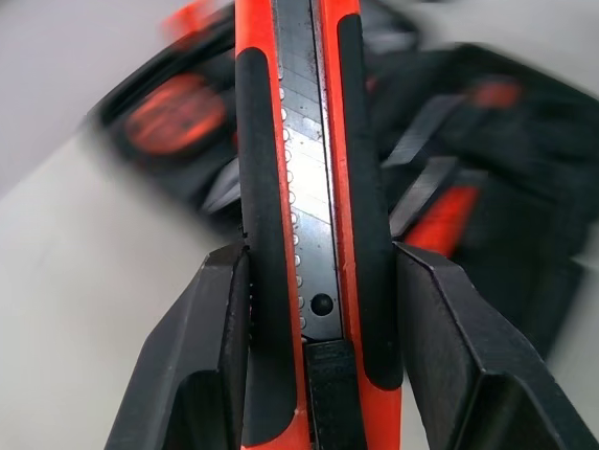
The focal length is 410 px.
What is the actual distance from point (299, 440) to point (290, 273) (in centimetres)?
3.5

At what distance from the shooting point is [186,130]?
0.785ft

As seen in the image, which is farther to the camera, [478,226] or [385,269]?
[478,226]

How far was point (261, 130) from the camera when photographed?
0.101m

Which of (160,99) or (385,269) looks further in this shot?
(160,99)

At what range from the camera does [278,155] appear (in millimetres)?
100

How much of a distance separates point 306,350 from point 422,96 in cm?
23.5

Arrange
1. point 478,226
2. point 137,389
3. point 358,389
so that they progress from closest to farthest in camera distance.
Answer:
1. point 137,389
2. point 358,389
3. point 478,226

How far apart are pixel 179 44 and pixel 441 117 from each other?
0.589 ft

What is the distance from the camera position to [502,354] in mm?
62

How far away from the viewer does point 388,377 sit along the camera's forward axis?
0.090m

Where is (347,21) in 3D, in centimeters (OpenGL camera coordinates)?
(1.3, 5.4, -11.0)

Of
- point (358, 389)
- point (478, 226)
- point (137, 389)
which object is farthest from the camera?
point (478, 226)

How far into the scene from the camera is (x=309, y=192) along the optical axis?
0.099 metres

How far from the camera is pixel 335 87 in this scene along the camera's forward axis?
0.342ft

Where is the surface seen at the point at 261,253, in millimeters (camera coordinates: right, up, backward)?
(-8, -6, -93)

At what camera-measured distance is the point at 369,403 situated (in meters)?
0.089

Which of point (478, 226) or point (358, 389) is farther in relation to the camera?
point (478, 226)

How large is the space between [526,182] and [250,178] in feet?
0.742

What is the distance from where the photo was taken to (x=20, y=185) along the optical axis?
0.247 meters

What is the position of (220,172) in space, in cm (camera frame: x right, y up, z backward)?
(-4.4, 3.0, -23.1)

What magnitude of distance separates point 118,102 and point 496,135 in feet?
0.788

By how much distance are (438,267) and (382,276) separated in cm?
1.7
